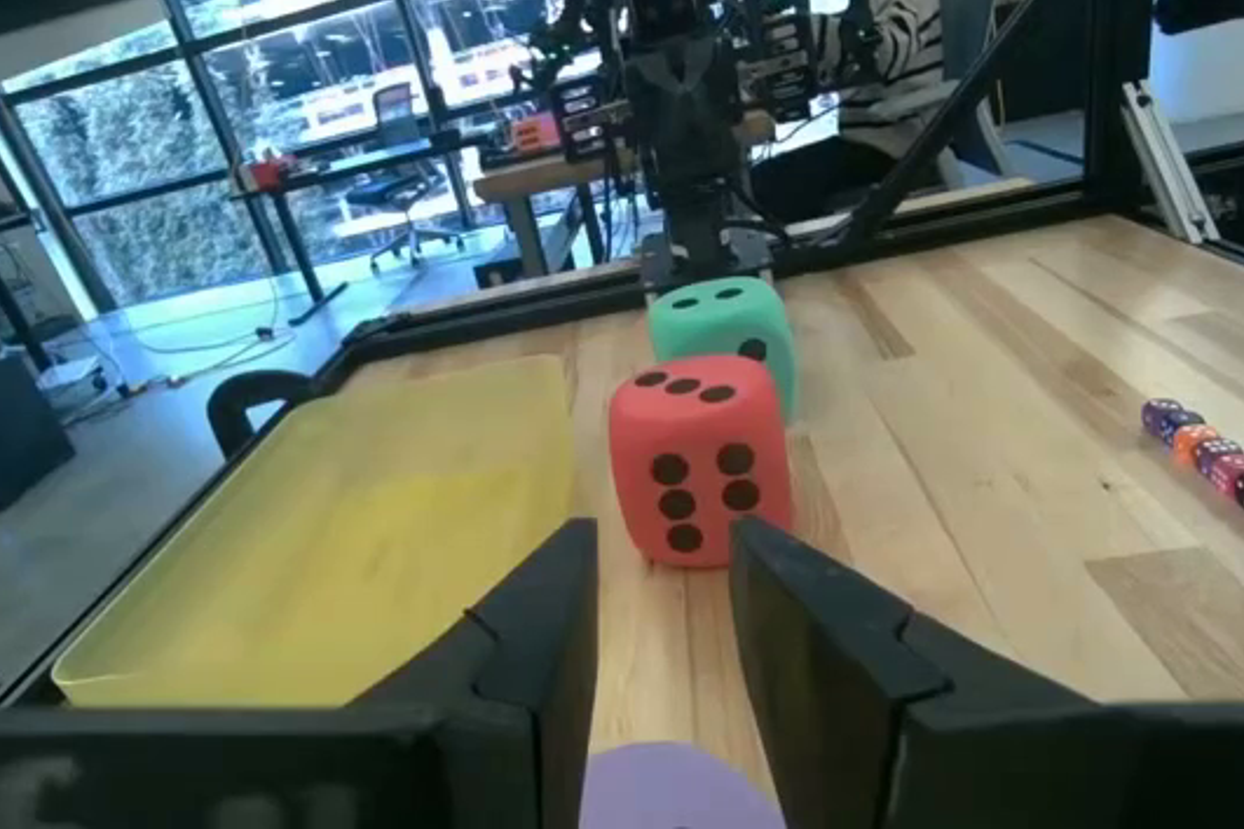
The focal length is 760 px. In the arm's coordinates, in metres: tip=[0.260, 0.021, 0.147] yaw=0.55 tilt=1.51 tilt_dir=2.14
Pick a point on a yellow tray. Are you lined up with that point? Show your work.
Yellow tray: at (397, 497)
Going straight down, the gripper lands: below the image
Offset right in the image ≈ -0.189 m
Offset up in the image ≈ 0.344 m
Image right, in the arm's axes = (cos(yaw), sin(yaw)) = (cos(0.55), sin(0.55)) = (0.853, 0.523)
Image up, in the arm's axes = (-sin(yaw), cos(yaw)) = (-0.523, 0.853)
Move = offset right × image right + offset up × image up = -0.189 × (0.853, 0.523) + 0.344 × (-0.523, 0.853) = (-0.341, 0.195) m
Goal = tip + move = (0.260, 0.021) + (-0.341, 0.195) = (-0.081, 0.216) m
Length of the move = √((-0.341)² + 0.195²) = 0.393 m
Lined up (within 0.02 m)? 0.393 ≥ 0.02, so no
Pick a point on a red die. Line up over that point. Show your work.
Red die: at (694, 415)
Going straight down, the gripper lands: below the image
Offset right in the image ≈ 0.010 m
Offset up in the image ≈ 0.212 m
Image right, in the arm's axes = (cos(yaw), sin(yaw)) = (cos(0.55), sin(0.55)) = (0.853, 0.523)
Image up, in the arm's axes = (-sin(yaw), cos(yaw)) = (-0.523, 0.853)
Move = offset right × image right + offset up × image up = 0.010 × (0.853, 0.523) + 0.212 × (-0.523, 0.853) = (-0.102, 0.186) m
Goal = tip + move = (0.260, 0.021) + (-0.102, 0.186) = (0.158, 0.207) m
Length of the move = √((-0.102)² + 0.186²) = 0.212 m
Lined up to begin with (within 0.02 m)? 0.212 ≥ 0.02, so no
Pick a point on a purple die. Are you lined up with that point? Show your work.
Purple die: at (1214, 446)
Going straight down, the gripper lands: below the image
Offset right in the image ≈ 0.235 m
Offset up in the image ≈ 0.211 m
Image right, in the arm's axes = (cos(yaw), sin(yaw)) = (cos(0.55), sin(0.55)) = (0.853, 0.523)
Image up, in the arm's axes = (-sin(yaw), cos(yaw)) = (-0.523, 0.853)
Move = offset right × image right + offset up × image up = 0.235 × (0.853, 0.523) + 0.211 × (-0.523, 0.853) = (0.090, 0.303) m
Goal = tip + move = (0.260, 0.021) + (0.090, 0.303) = (0.350, 0.324) m
Length of the move = √(0.090² + 0.303²) = 0.316 m
Lined up (within 0.02 m)? 0.316 ≥ 0.02, so no
